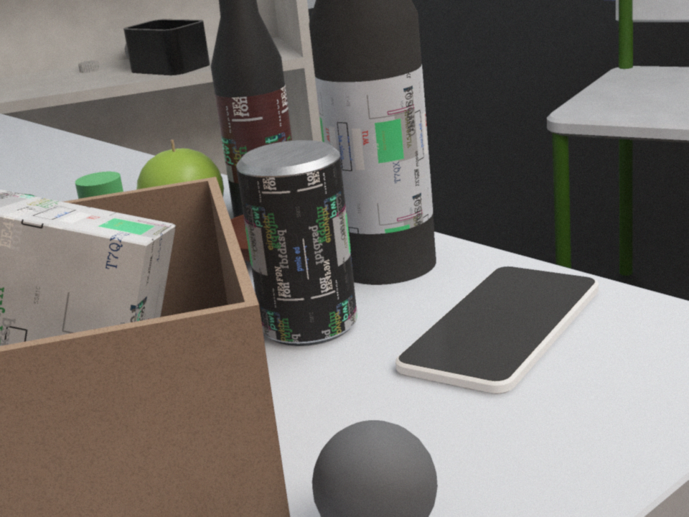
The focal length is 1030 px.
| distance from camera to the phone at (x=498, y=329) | 25.5 in |
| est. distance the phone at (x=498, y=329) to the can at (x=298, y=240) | 5.4 in |
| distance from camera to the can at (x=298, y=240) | 25.2 in |
